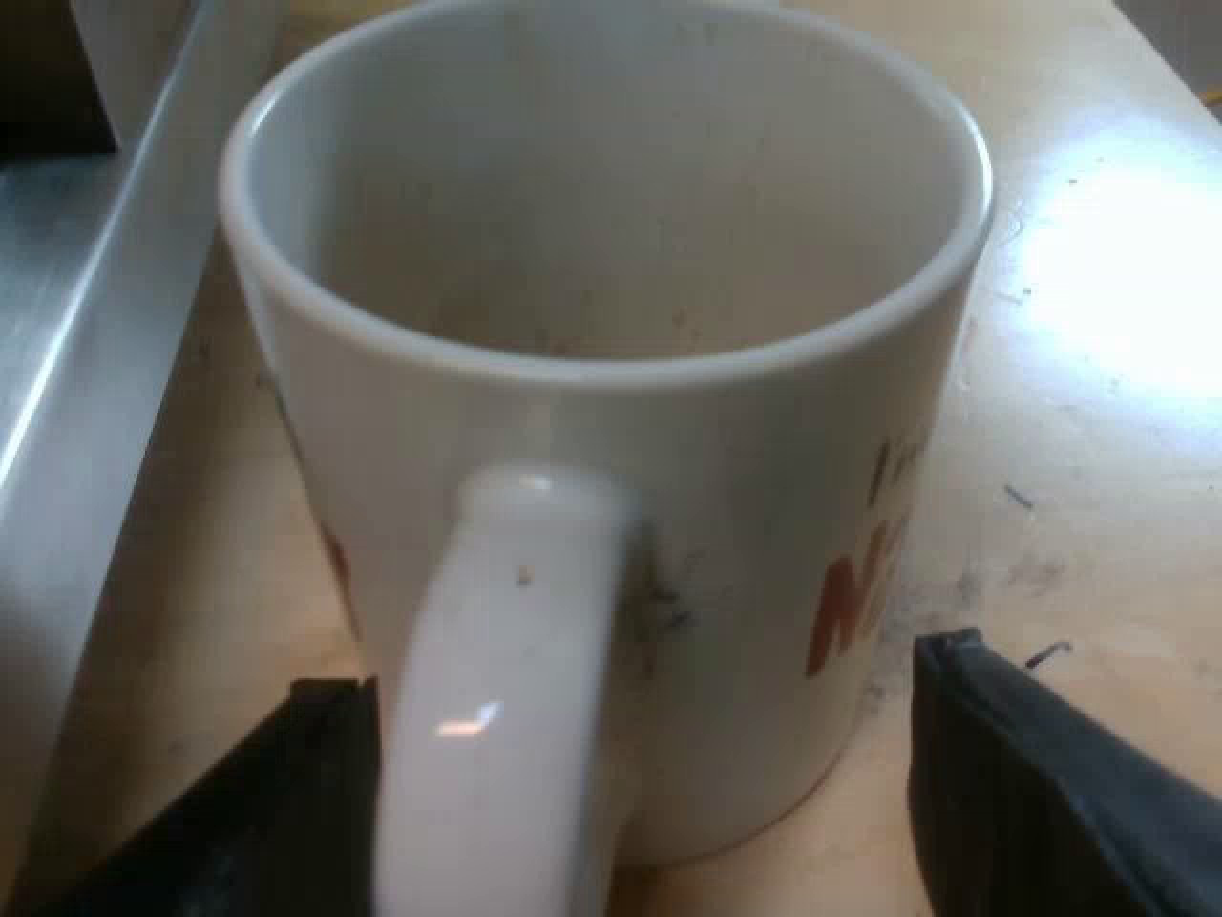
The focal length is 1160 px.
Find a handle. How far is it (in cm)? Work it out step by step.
Position in the image: (506, 707)
Edges: (398, 685), (601, 703)
Apparent span = sqrt((601 - 398)^2 + (703 - 685)^2) = 204 px
Real span ≈ 1.7 cm
Depth = focal length * real span / apparent span = 1160 * 1.7 / 204 = 9.7 cm
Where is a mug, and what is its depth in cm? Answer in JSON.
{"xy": [764, 497], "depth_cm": 11.5}
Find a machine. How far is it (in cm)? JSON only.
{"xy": [96, 383], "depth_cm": 17.9}
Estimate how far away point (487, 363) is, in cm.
10.3
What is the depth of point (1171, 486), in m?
0.23
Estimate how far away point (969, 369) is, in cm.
25.3
